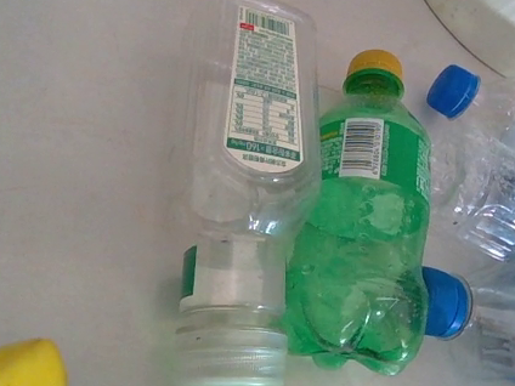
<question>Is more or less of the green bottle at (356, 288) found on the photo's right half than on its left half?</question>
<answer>More</answer>
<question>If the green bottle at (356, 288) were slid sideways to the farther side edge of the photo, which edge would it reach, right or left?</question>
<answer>Left</answer>
